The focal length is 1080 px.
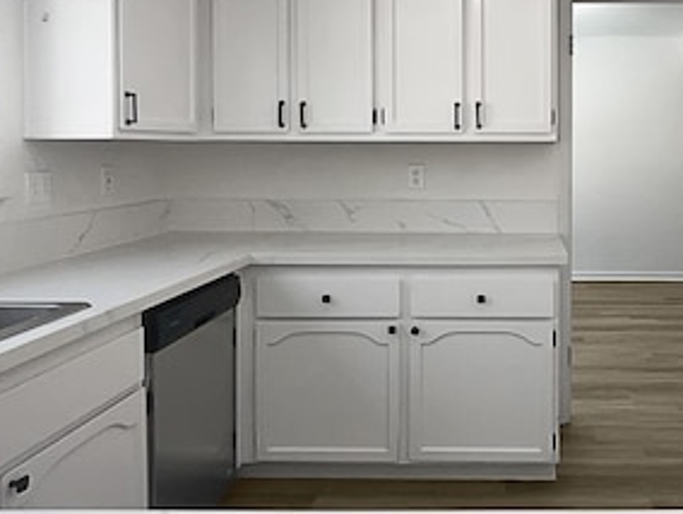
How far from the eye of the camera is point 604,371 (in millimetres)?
5993

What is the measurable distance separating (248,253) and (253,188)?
80 centimetres

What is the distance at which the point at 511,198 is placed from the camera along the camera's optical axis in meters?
4.60

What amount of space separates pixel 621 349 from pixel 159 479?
4.20 m

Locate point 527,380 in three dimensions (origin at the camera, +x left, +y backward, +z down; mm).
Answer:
(-682, -3887, 454)

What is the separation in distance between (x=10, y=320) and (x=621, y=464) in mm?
2539

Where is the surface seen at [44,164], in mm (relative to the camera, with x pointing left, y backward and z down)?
(953, -3672, -300)

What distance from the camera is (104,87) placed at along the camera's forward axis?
11.6 feet

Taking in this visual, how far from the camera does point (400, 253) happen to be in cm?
392

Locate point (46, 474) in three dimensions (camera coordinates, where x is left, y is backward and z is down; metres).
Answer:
(0.59, -2.28, 0.44)

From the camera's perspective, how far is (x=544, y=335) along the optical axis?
3.87m

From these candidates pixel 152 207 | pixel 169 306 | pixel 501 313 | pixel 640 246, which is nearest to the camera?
pixel 169 306

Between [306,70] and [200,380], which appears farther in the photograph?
[306,70]

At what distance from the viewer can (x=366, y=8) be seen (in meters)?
4.24

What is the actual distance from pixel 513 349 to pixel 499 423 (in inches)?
11.2

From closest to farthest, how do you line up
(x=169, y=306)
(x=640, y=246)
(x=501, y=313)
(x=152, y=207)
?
(x=169, y=306) < (x=501, y=313) < (x=152, y=207) < (x=640, y=246)

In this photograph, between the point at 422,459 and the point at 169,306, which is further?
the point at 422,459

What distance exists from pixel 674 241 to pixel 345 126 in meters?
6.29

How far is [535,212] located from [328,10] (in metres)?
1.21

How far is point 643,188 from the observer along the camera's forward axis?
32.1ft

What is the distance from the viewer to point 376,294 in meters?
3.93

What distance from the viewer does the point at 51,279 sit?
317 centimetres

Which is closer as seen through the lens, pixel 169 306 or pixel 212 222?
pixel 169 306
